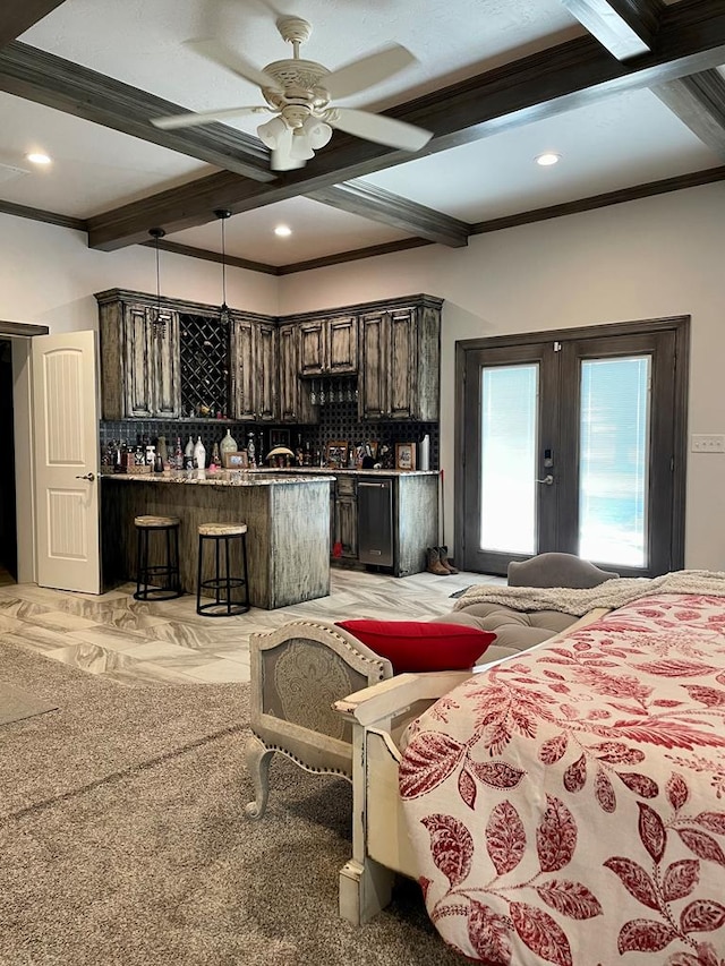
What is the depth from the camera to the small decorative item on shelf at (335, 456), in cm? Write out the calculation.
Edges: (337, 440), (337, 469)
Actual size across the line of sight ≈ 31.2 cm
Size in pixels = 469 - 440 = 29 px
Focal length ≈ 730 px
Depth = focal length * actual size / size in pixels = 730 * 31.2 / 29 = 785.4 cm
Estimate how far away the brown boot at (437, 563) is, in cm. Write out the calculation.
Edges: (428, 548), (441, 576)
Actual size across the line of sight ≈ 29.3 cm
Size in pixels = sqrt((441 - 428)^2 + (576 - 548)^2) = 31 px
Depth = focal length * actual size / size in pixels = 730 * 29.3 / 31 = 690.0 cm
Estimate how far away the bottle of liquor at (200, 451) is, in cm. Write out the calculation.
Edges: (199, 436), (199, 470)
Actual size across the line of sight ≈ 34.7 cm
Size in pixels = 470 - 436 = 34 px
Depth = focal length * actual size / size in pixels = 730 * 34.7 / 34 = 745.0 cm
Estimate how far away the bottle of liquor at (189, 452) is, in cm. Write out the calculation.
Edges: (190, 436), (189, 469)
Actual size across the line of sight ≈ 34.6 cm
Size in pixels = sqrt((190 - 189)^2 + (469 - 436)^2) = 33 px
Depth = focal length * actual size / size in pixels = 730 * 34.6 / 33 = 765.4 cm
